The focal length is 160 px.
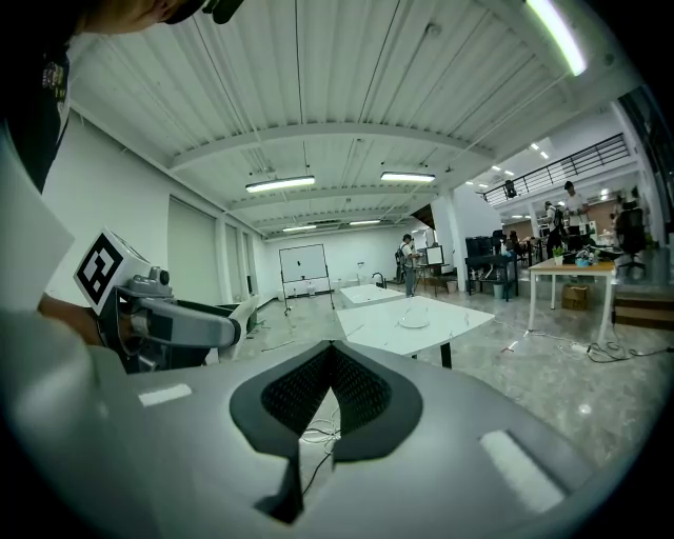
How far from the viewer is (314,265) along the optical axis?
426.0 cm

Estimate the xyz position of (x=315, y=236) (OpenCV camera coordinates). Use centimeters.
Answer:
(-65.3, -90.5, 498.0)

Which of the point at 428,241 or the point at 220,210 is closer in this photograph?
the point at 220,210

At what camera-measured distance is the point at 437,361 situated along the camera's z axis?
4.242 feet

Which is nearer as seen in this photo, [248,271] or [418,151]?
[418,151]

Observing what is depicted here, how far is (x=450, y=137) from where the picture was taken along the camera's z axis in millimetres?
1831

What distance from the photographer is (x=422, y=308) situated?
3.033 ft

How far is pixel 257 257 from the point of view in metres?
4.786

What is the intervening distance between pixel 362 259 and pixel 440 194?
303.1 cm

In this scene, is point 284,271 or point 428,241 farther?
point 428,241

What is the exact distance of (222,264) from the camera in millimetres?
3246

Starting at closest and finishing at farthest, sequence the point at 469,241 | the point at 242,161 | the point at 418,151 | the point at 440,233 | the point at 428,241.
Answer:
1. the point at 242,161
2. the point at 418,151
3. the point at 469,241
4. the point at 440,233
5. the point at 428,241

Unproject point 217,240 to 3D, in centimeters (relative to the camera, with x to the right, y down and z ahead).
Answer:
(-280.3, -57.4, 324.3)

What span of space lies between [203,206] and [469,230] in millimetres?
6796

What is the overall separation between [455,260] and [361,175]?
3548 millimetres

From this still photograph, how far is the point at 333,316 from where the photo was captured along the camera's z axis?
3.388 m

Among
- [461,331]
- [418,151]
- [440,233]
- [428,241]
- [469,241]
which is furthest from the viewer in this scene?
[428,241]

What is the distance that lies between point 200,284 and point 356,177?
3967 mm

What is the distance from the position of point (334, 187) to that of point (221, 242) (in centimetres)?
297.1

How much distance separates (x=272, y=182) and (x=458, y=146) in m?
3.144

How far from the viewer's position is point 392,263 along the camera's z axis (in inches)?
197.86

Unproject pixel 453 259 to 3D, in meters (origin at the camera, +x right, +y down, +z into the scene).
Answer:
(3.547, -0.159, 4.179)

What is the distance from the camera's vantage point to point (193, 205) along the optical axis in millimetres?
2399
